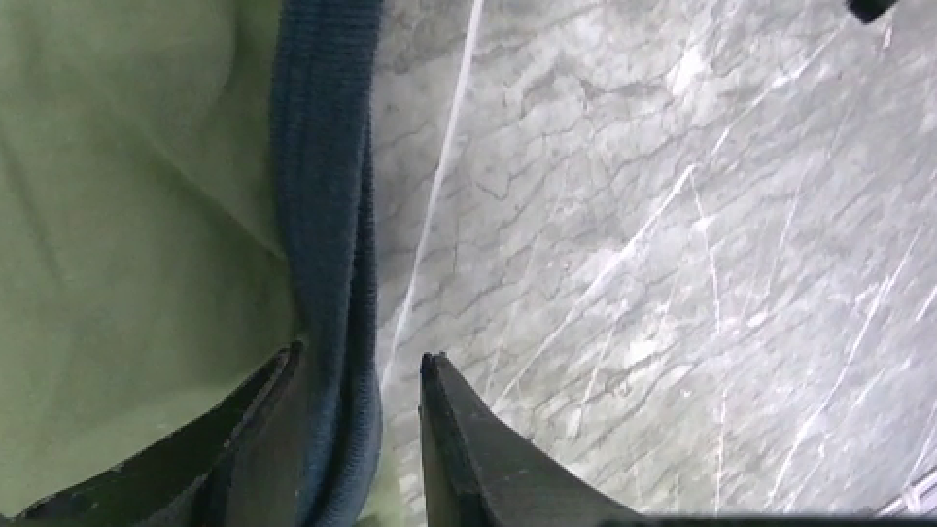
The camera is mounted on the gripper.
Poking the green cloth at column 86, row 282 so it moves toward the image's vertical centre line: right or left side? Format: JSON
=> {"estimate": "left"}
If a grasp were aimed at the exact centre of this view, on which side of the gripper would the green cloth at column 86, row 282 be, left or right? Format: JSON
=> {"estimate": "left"}
